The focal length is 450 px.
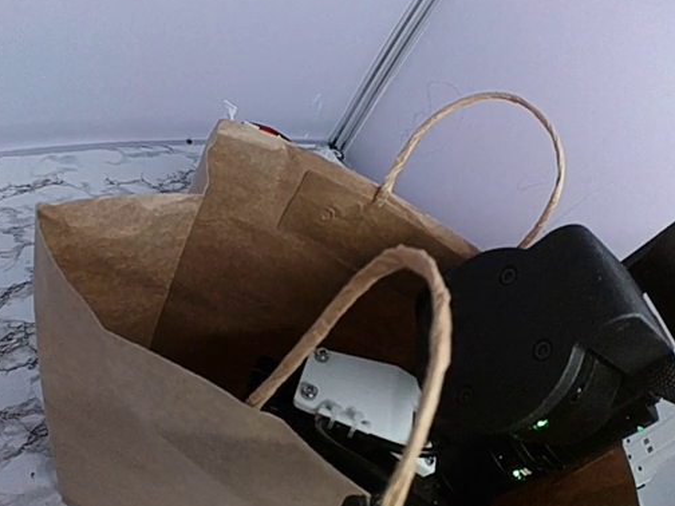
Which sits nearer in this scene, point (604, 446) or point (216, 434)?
point (216, 434)

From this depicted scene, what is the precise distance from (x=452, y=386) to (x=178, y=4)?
0.620 metres

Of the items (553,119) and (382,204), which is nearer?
(382,204)

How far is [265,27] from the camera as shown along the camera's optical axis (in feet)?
2.146

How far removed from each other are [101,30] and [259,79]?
11.54 inches

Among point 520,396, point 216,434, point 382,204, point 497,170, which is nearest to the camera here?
point 520,396

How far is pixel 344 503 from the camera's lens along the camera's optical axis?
8.3cm

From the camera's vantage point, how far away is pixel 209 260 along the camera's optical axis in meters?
0.249

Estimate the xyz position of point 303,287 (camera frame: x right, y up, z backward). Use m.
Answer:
(-0.020, -0.020, -0.262)

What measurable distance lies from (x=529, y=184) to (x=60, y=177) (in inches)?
27.79

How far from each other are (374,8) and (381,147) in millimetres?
286

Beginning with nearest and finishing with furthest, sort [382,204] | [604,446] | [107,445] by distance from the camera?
[604,446] < [107,445] < [382,204]

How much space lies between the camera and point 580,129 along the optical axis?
2.019 feet

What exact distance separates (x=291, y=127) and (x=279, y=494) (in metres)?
0.804

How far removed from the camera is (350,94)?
890 mm

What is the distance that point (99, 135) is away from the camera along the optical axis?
62.2cm

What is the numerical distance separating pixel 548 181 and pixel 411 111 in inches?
12.04

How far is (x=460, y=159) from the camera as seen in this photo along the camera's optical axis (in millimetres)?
781

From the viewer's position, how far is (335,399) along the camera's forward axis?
0.192 metres

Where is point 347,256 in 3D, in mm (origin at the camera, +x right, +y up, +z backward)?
(5, -2, -243)

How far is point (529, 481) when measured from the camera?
0.174m

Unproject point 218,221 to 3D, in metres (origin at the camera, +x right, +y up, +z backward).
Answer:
(-0.063, 0.017, -0.234)
